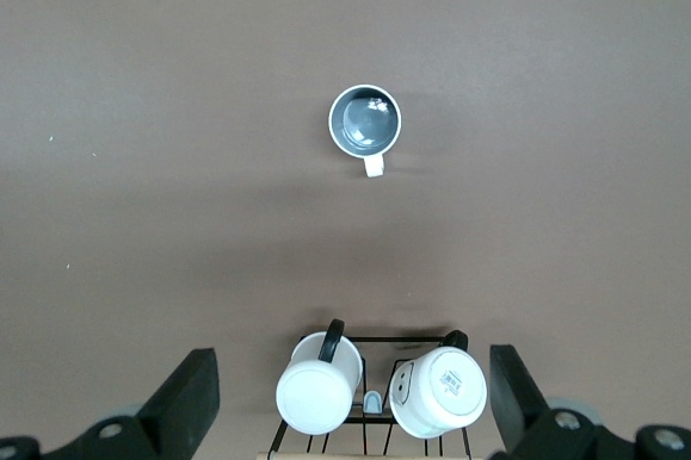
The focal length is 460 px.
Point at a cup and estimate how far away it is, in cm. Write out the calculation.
Position in the image: (319, 381)
Edges: (298, 429), (343, 336)
Apparent span = sqrt((343 - 298)**2 + (429 - 336)**2) = 103 px
Actual span ~ 11.6 cm
Distance = focal length * actual span / apparent span = 460 * 11.6 / 103 = 51.8 cm
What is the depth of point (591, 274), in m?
0.634
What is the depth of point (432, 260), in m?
0.641
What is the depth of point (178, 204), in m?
0.644
